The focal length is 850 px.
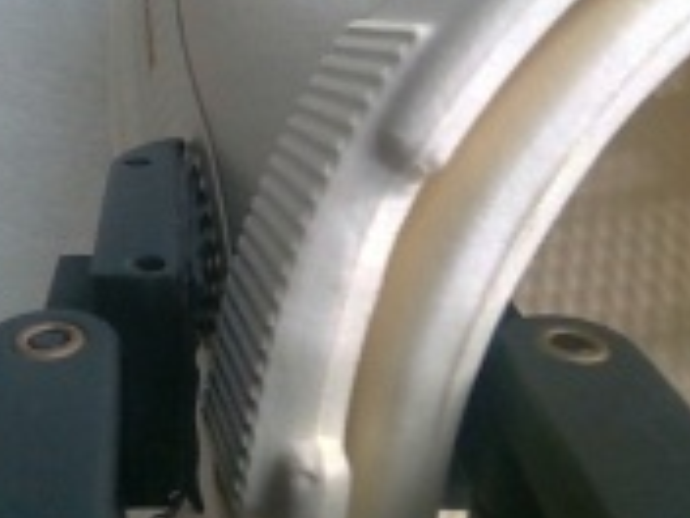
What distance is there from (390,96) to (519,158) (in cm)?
1.2

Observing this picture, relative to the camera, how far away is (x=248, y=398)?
0.237 ft

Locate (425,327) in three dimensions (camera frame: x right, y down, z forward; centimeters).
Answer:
(0.6, 0.6, 7.2)

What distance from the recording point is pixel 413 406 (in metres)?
0.073

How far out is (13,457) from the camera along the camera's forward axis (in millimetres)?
58

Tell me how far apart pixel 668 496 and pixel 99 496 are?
0.038 m

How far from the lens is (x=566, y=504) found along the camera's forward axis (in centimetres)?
6.4

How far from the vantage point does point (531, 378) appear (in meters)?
0.074

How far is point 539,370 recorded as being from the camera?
0.075 m

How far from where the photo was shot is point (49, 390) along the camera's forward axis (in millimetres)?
65

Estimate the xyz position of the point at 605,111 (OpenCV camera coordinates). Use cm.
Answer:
(2.1, -1.2, 7.2)

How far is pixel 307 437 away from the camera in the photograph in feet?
0.236

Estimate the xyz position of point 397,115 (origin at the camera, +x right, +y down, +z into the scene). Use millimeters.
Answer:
(4, -11, 67)

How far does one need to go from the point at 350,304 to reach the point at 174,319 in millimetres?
20

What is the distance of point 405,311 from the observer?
2.84 inches
